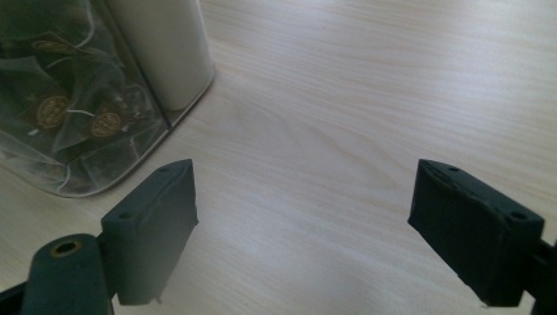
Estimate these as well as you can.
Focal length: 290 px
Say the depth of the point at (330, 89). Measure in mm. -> 218 mm
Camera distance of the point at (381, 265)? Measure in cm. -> 14.4 cm
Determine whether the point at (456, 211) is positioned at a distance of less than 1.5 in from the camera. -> no
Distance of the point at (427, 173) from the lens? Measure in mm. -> 86 mm
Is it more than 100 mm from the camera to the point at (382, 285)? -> yes
